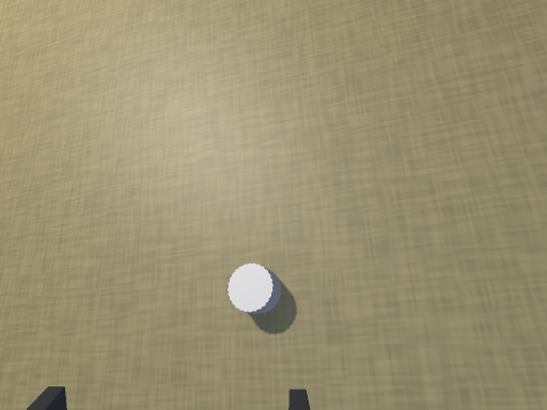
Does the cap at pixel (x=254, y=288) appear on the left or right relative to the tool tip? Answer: Should be right.
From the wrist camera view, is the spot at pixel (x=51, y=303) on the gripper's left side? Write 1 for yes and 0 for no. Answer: 1
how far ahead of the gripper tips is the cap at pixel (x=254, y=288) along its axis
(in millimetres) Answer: About 52 mm, forward only.
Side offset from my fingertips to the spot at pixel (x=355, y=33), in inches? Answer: About 3.1 in right, I think.
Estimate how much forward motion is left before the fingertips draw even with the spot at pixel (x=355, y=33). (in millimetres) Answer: Roughly 120 mm ahead of the tips.
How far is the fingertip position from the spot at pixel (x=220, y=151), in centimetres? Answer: Estimated at 13.6 cm.
